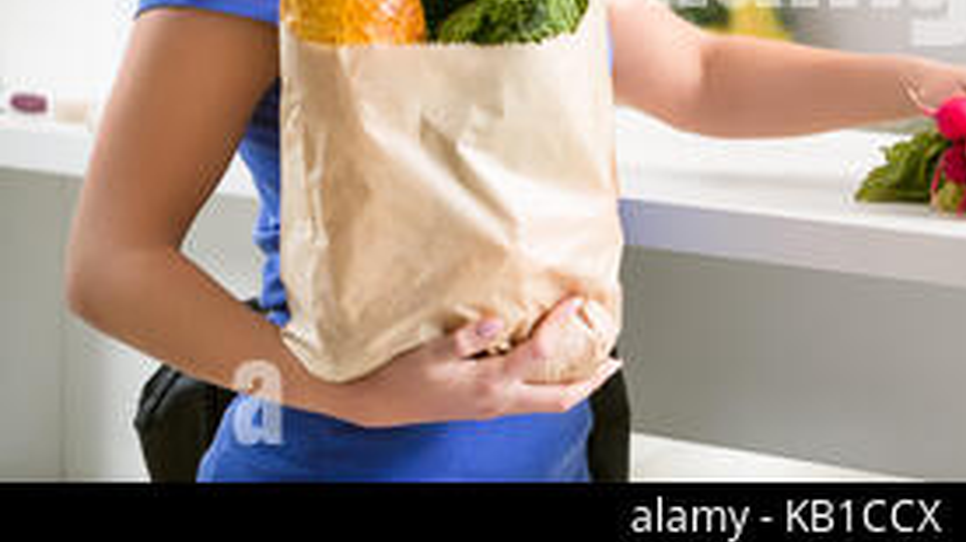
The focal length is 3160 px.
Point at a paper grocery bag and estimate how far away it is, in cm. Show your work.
Position in the image: (446, 194)
Edge pixels: (281, 243), (614, 145)
Span in pixels = √((614 − 281)² + (243 − 145)²) = 347 px
Real span ≈ 25.2 cm
Depth = focal length × real span ÷ span in pixels = 3160 × 25.2 ÷ 347 = 229.5 cm
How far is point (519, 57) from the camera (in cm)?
229.1
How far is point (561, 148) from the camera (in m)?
2.327
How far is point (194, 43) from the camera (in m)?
2.378
